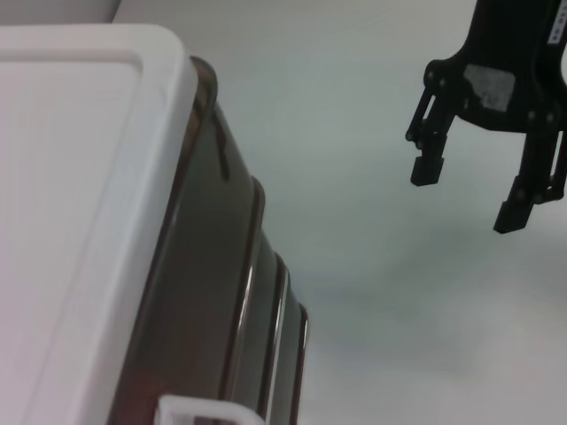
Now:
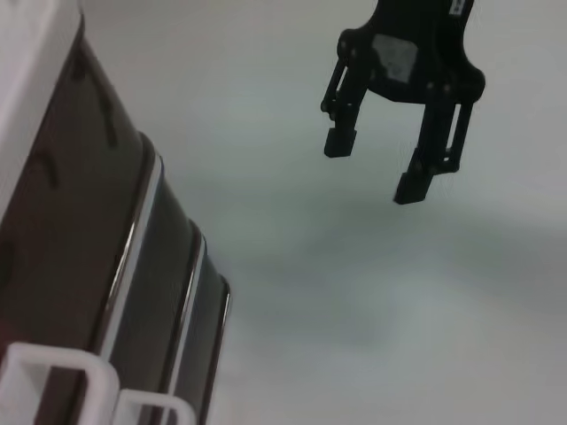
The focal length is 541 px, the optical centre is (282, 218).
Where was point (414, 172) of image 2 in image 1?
[515, 200]
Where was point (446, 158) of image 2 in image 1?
[549, 187]
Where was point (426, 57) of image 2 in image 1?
[525, 87]
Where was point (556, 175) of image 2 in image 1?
out of view
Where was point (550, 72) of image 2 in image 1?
out of view
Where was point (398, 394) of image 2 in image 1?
out of view
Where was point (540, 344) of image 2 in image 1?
out of view
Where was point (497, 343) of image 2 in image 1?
out of view
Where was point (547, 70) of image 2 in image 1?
out of view
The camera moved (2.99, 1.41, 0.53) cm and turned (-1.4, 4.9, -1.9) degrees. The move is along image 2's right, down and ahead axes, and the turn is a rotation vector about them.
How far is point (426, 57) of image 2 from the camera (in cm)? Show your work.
In image 1: (525, 87)
Lens distortion: small
Corrected for the turn = (525, 87) rotated by (1.4, -4.9, 1.9) degrees = (477, 85)
Parallax in x = 477 - 426 = 51 px
Pixels from centre = 477 - 282 = 195 px
Depth = (focal length × move right - pixels from centre × move ahead) / parallax = (541 × 2.99 - 195 × 0.53) / 51 = (1617.59 - 103.35) / 51 = 1514.24 / 51 = 29.7 cm
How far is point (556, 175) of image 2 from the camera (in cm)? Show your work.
In image 1: out of view, so can't triangulate
Depth by eye ≈ 40.7 cm
